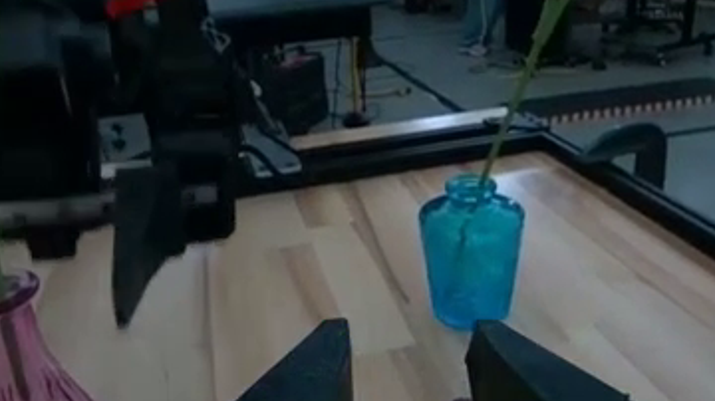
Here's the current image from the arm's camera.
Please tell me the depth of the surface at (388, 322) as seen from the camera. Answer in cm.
45.2
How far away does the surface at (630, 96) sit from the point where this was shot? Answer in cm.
361.7
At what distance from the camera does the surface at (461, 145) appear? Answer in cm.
72.7
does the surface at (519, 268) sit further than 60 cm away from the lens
No.
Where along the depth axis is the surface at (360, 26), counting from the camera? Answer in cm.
107.6
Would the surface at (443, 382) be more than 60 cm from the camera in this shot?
No.
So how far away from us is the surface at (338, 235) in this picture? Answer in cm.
58.2
